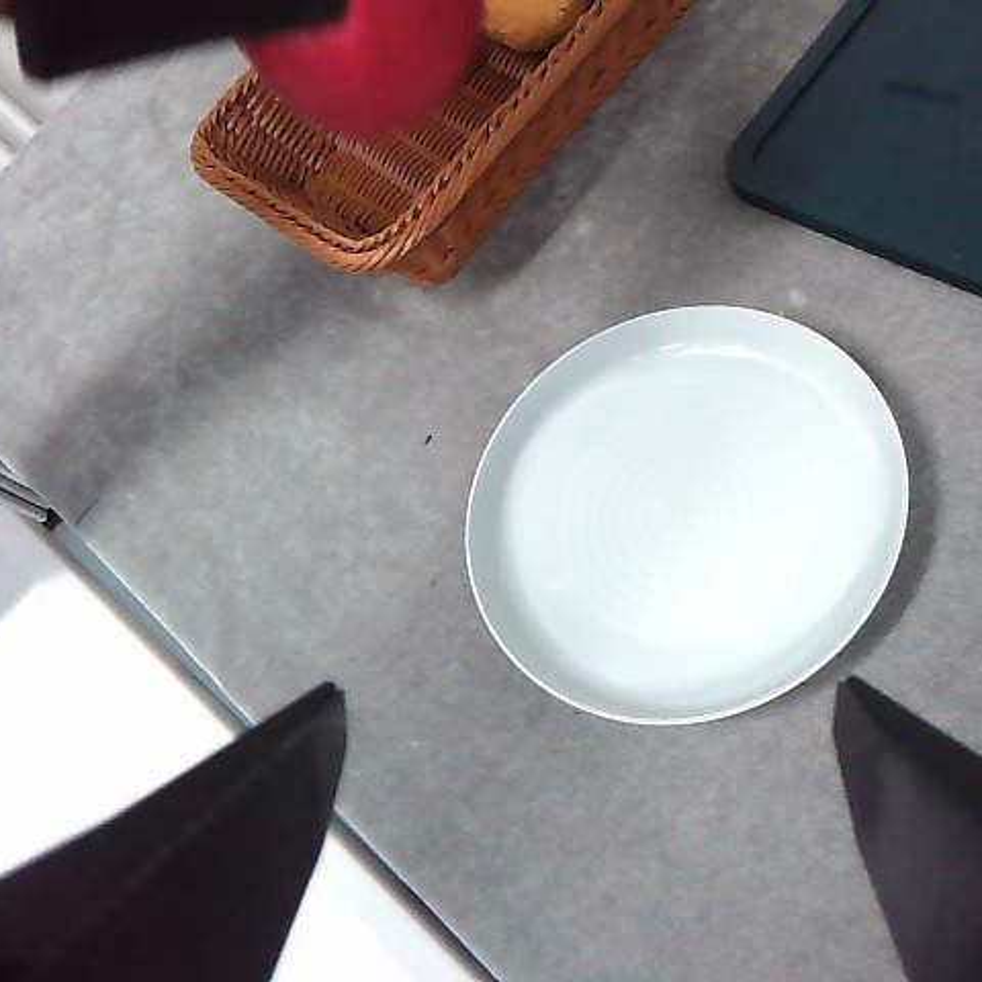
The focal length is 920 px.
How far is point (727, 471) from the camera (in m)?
0.391
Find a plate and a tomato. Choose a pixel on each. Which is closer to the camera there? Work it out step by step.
Plate: pixel (690, 514), depth ≈ 38.9 cm
Tomato: pixel (371, 50), depth ≈ 25.4 cm
Comparison: 25.4 < 38.9
Closer: tomato
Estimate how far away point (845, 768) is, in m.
0.117
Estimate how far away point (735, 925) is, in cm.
32.2
